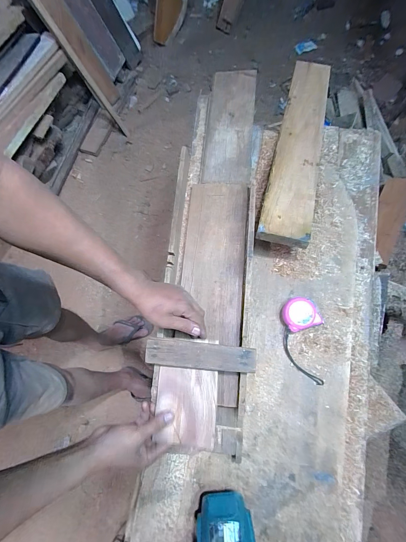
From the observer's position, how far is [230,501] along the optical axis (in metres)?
0.420

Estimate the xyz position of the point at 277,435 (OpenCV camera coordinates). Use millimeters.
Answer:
(144, 317, 502)

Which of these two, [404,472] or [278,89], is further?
[278,89]

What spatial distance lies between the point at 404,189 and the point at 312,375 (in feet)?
3.261

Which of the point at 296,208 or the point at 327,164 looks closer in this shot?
the point at 296,208

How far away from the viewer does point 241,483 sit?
479mm

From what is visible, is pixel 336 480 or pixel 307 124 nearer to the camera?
pixel 336 480

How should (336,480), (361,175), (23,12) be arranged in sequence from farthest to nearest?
(23,12)
(361,175)
(336,480)

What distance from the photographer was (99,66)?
145.0cm

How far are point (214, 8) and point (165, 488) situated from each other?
249.1cm

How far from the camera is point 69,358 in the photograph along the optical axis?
1.175 metres

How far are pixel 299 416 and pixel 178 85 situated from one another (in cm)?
178.1

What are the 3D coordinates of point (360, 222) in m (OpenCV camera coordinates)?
(0.385, -0.118, 0.662)

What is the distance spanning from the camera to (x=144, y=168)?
1462mm

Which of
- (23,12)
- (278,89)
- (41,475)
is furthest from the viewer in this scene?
(278,89)

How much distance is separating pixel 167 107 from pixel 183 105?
0.096 metres

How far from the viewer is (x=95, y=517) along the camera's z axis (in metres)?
0.980

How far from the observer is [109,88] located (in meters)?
1.489

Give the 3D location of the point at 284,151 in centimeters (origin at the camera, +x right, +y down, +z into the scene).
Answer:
(20.0, -29.2, 67.8)

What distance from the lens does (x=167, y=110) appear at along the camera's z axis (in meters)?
1.586

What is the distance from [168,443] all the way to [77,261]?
12.78 inches

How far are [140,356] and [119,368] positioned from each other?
0.365 feet

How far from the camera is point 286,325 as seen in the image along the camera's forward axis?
0.554 metres
